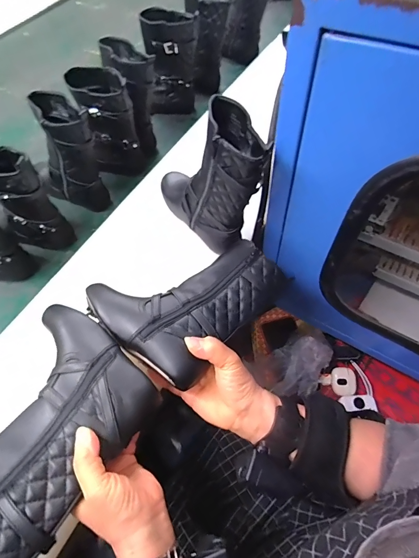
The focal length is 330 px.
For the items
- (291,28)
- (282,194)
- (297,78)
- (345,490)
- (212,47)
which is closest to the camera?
(291,28)

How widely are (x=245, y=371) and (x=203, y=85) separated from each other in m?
0.786

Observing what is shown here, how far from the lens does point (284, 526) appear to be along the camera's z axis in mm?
429

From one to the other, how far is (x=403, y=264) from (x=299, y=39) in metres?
0.474

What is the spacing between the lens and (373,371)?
2.236 feet

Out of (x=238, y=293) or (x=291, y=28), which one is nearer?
(x=291, y=28)

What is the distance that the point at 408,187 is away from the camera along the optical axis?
18.37 inches

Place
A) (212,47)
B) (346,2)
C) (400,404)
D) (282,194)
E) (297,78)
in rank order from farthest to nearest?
(212,47), (400,404), (282,194), (297,78), (346,2)

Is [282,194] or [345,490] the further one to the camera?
[282,194]

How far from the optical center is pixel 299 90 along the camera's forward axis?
12.27 inches

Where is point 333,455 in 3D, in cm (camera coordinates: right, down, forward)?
(13.1, 18.8, 34.7)

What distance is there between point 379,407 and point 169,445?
407 mm

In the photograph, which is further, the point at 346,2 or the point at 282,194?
the point at 282,194

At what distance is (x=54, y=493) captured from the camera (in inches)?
11.27

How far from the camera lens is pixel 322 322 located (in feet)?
2.061

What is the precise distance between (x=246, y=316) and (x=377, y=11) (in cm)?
30.2

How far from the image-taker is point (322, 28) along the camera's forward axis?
0.863 ft

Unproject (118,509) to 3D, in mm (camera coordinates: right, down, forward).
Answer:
(-78, 197, 279)

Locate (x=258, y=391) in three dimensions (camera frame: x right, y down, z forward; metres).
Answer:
(0.055, 0.126, 0.366)

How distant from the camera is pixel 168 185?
54.6cm

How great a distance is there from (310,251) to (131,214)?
0.318 metres

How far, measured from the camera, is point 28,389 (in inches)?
16.56

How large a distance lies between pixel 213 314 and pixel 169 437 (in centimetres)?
29.0
